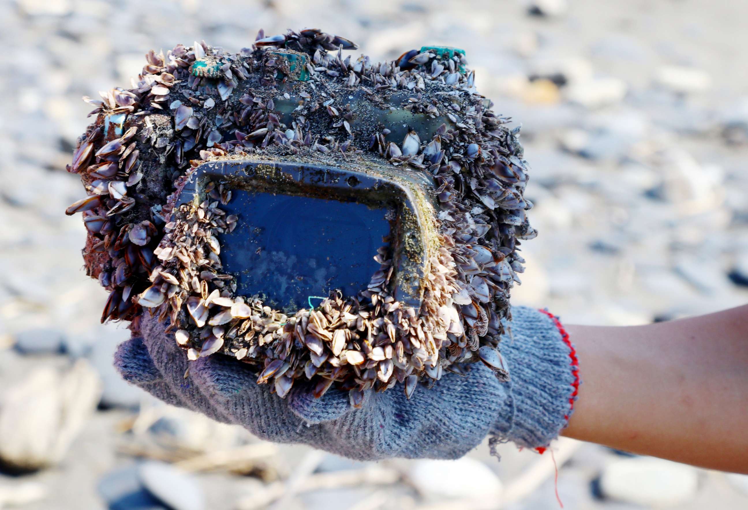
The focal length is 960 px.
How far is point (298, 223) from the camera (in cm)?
35.3
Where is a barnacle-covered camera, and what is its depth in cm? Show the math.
Pixel: (307, 208)
Endpoints: (71, 164), (516, 250)
Span in pixels = sqrt((516 - 71)^2 + (250 - 164)^2) = 453 px
Actual span: about 16.9 cm
Distance from the camera = focal length * actual span / span in pixels = 960 * 16.9 / 453 = 35.8 cm
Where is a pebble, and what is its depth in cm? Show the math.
Pixel: (649, 481)
Endpoints: (600, 479), (698, 485)
Span in pixels = sqrt((698 - 600)^2 + (485 - 479)^2) = 98 px
Actual span: about 6.8 cm
Distance from the camera = focal length * actual span / span in pixels = 960 * 6.8 / 98 = 66.6 cm
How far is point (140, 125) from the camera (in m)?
0.371
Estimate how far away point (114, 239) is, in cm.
37.2
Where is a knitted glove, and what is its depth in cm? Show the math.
Pixel: (381, 413)
Endpoints: (123, 375), (568, 405)
Span in pixels = sqrt((568 - 123)^2 + (405 - 375)^2) = 446 px
Actual span: about 18.0 cm
Distance from the camera = focal length * actual span / span in pixels = 960 * 18.0 / 446 = 38.7 cm
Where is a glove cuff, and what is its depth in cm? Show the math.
Pixel: (538, 380)
Endpoints: (533, 447), (541, 311)
Span in pixels = sqrt((541 - 533)^2 + (447 - 311)^2) = 136 px
Actual span: about 5.9 cm
Distance from the camera = focal length * actual span / span in pixels = 960 * 5.9 / 136 = 41.6 cm
